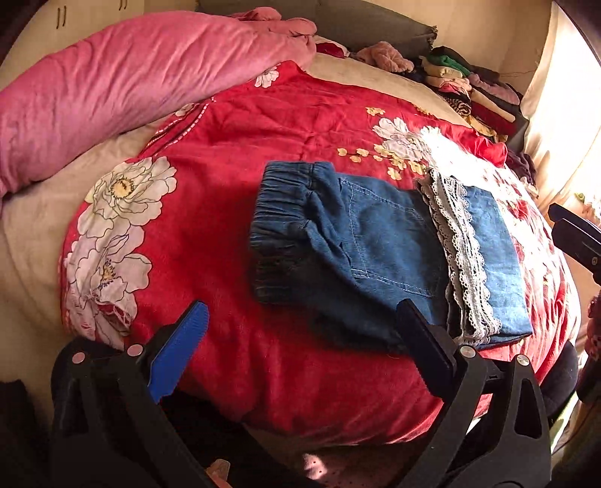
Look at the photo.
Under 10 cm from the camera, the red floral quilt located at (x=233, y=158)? no
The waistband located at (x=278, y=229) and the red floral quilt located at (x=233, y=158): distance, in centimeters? 14.4
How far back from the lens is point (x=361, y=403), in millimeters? 142
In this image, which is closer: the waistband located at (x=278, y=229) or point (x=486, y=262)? waistband located at (x=278, y=229)
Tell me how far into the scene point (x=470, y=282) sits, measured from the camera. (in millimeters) 169
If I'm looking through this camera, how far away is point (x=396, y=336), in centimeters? 14.1
